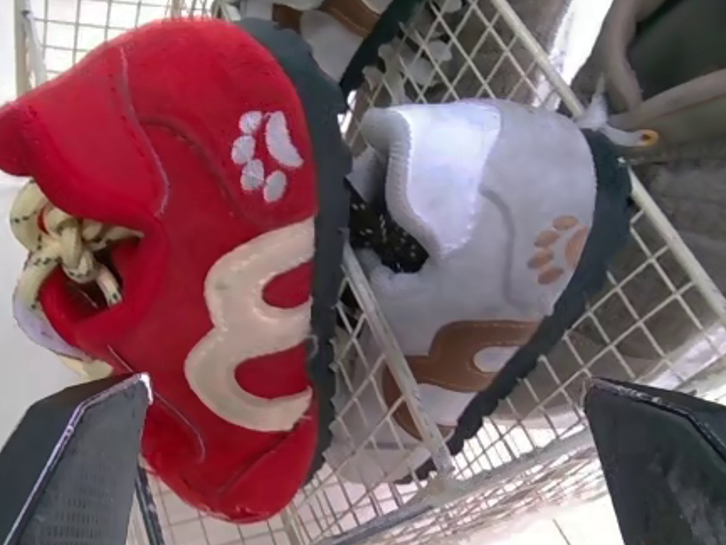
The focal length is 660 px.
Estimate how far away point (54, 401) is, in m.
0.082
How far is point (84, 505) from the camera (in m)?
0.075
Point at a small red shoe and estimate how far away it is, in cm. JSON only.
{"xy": [178, 221], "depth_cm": 13.5}
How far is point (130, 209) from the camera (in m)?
0.133
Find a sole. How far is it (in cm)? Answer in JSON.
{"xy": [320, 95], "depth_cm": 13.7}
